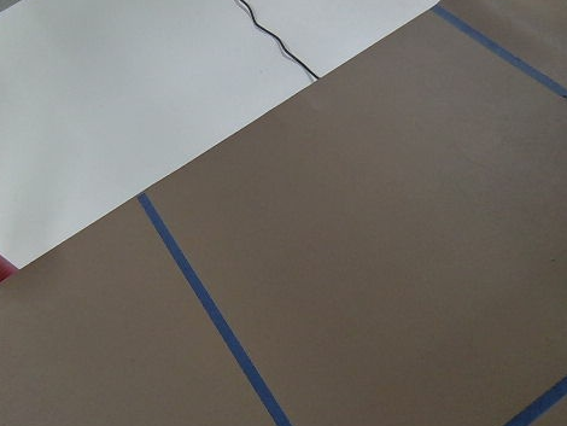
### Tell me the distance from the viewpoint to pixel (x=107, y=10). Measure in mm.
About 1008 mm

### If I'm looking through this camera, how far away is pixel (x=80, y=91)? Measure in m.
About 0.905 m

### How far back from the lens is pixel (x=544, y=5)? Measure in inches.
About 24.6 in

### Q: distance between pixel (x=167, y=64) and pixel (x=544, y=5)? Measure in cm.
About 54.0 cm

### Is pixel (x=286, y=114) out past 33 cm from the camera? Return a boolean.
True

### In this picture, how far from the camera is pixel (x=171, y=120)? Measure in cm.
About 82.2 cm

